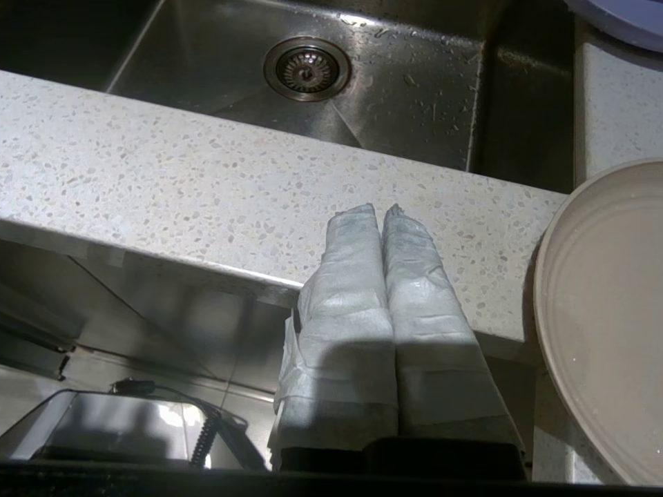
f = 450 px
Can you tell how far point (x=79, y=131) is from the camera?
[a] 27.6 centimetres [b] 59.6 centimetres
a

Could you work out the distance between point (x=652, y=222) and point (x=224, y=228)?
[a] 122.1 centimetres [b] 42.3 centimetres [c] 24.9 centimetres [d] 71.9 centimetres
c

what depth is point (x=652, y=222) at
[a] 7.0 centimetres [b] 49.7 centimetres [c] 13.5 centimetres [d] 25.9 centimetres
d

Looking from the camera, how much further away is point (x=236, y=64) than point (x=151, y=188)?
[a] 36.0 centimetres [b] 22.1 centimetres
a

